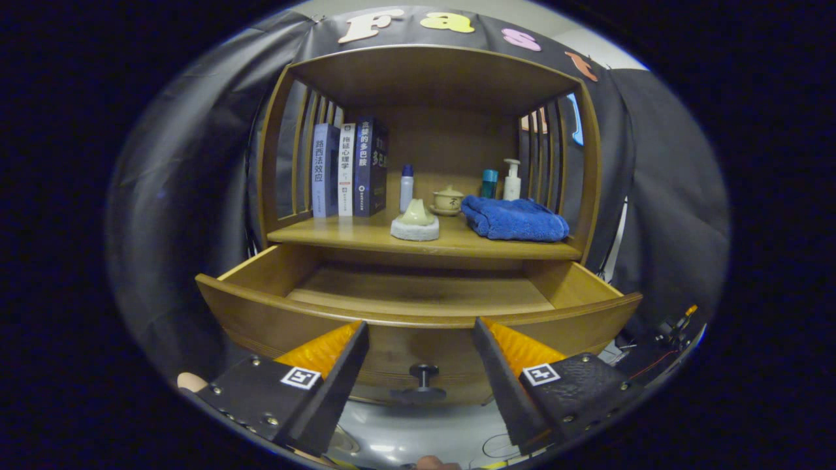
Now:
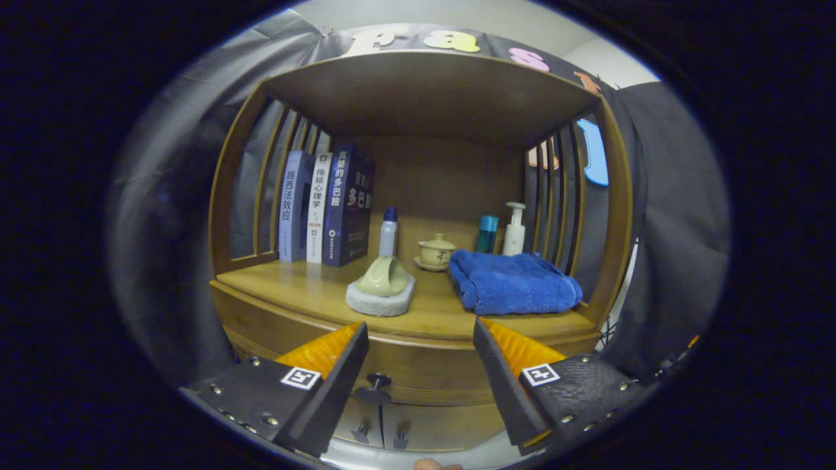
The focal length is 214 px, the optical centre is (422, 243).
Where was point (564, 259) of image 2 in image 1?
[553, 205]
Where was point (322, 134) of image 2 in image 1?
[338, 109]
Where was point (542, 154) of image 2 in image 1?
[533, 121]
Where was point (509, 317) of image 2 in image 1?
[513, 242]
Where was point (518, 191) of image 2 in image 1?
[514, 150]
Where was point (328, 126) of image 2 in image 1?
[341, 102]
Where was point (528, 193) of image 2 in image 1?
[522, 152]
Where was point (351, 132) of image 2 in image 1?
[362, 106]
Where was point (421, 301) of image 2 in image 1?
[446, 232]
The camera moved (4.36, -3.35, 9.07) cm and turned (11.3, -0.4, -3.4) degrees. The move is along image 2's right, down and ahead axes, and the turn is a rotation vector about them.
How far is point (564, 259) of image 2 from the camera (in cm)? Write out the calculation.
Same point in image 1: (553, 205)
Lens distortion: too large to triangulate
Depth by eye ≈ 30.9 cm
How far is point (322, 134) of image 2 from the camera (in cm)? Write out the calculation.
Same point in image 1: (338, 109)
Lens distortion: too large to triangulate
Depth by eye ≈ 47.0 cm
